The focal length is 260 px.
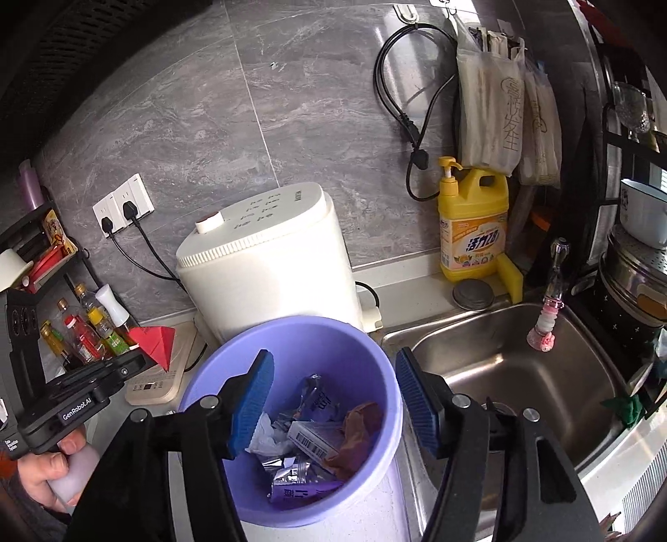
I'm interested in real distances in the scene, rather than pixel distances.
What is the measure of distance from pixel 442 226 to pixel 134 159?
0.604 meters

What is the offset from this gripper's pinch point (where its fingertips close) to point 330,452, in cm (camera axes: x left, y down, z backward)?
(0.4, 11.0, -6.3)

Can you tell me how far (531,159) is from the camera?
31.1 centimetres

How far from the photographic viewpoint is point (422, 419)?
7.6 cm

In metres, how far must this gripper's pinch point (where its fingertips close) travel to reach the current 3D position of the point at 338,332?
0.100

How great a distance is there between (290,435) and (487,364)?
0.445 m

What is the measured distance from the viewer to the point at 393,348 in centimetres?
40.2

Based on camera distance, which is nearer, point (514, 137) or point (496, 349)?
point (514, 137)

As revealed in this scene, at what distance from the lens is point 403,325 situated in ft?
1.398

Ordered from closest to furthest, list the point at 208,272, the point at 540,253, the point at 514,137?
the point at 208,272
the point at 514,137
the point at 540,253

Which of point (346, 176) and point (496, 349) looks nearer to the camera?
point (346, 176)

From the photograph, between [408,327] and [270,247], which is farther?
[408,327]

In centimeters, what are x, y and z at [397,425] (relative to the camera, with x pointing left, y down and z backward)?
(-4.1, 9.0, -14.4)

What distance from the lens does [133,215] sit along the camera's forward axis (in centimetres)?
38.5

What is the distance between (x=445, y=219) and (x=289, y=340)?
12.84 inches

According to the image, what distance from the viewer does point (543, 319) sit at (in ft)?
0.889

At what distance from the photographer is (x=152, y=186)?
38.0 centimetres

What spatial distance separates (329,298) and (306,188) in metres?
0.151

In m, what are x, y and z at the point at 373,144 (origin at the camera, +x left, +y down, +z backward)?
(-0.068, -0.239, -0.384)

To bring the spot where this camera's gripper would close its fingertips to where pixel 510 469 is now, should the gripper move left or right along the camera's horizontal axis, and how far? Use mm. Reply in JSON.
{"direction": "right", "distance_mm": 49}

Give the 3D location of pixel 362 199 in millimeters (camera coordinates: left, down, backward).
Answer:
(-53, -155, -441)

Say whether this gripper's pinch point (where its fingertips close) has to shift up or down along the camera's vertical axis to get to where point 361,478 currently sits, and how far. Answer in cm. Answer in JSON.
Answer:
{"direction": "down", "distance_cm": 7.7}

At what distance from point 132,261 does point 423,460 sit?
65.5 cm

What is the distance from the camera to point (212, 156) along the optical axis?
0.370m

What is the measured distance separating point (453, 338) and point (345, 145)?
0.385 meters

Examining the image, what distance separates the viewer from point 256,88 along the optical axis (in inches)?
12.30

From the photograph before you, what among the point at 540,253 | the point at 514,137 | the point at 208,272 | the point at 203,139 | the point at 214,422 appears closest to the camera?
the point at 214,422
